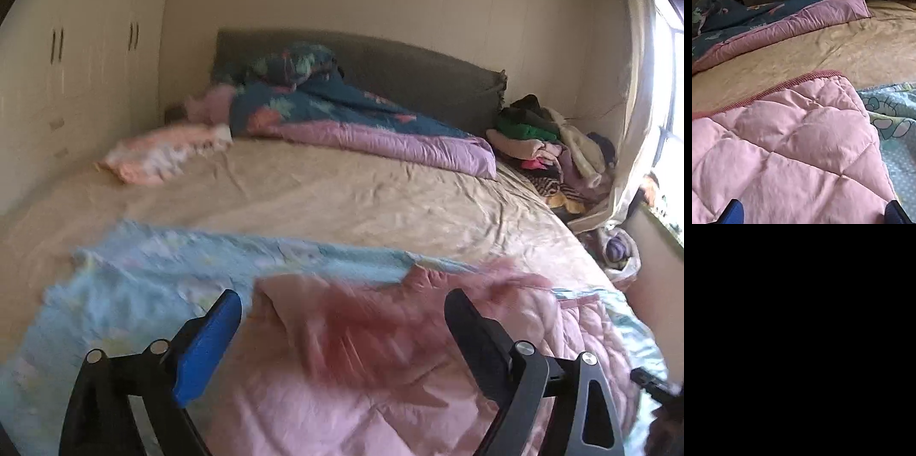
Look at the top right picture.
[INFO] the surface at column 721, row 11 distance from lens: 133.7 centimetres
[INFO] front-most of the surface at column 783, row 122, the surface at column 882, row 69: The surface at column 783, row 122
[INFO] front-most of the surface at column 800, row 27, the surface at column 838, row 68: The surface at column 838, row 68
[INFO] distance from the surface at column 743, row 92 to the surface at column 709, row 54: 64.1 centimetres
[INFO] proximity winner the surface at column 709, row 54 vs the surface at column 743, row 92: The surface at column 743, row 92
[INFO] measured distance the surface at column 838, row 68 to the surface at column 800, row 27: 56.7 centimetres
[INFO] dist the surface at column 721, row 11 to the surface at column 882, row 69: 130.4 centimetres
